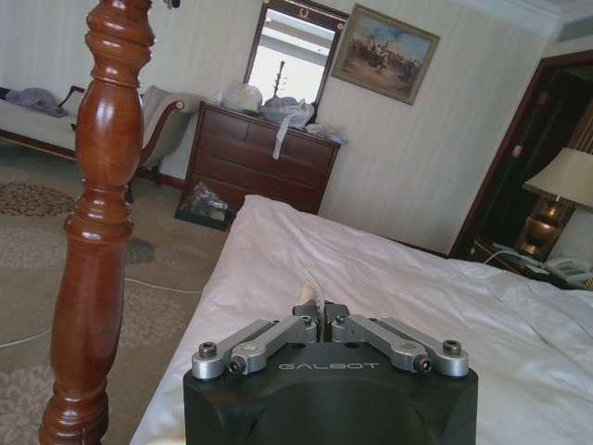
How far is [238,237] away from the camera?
3.911 feet

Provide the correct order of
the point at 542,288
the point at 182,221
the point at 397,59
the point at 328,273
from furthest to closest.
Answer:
the point at 397,59, the point at 182,221, the point at 542,288, the point at 328,273

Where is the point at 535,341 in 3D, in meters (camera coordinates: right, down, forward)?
(0.738, 0.356, 1.131)

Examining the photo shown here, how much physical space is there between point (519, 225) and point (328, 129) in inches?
80.17

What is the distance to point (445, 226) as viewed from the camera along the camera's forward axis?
12.505ft

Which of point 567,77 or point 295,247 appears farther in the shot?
point 567,77

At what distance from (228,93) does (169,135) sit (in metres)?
0.591

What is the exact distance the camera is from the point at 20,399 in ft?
3.621

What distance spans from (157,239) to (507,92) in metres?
3.346

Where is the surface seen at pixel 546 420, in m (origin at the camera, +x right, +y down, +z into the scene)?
(0.516, 0.403, 0.757)

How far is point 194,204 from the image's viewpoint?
9.632ft

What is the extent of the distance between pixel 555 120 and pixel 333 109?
2.012m

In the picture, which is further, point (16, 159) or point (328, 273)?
point (16, 159)

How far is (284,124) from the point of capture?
9.549 ft

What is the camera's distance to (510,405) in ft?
2.519

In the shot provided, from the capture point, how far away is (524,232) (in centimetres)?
250.4

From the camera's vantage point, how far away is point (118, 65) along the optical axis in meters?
0.427

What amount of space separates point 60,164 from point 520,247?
3.706 metres

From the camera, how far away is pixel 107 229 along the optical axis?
0.500m

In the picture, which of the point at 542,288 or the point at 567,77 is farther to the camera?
the point at 567,77

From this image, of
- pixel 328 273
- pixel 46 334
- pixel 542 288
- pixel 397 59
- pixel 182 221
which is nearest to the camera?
pixel 328 273

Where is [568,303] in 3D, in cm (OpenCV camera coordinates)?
(110.9, 31.3, 149.0)

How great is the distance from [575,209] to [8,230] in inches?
138.64
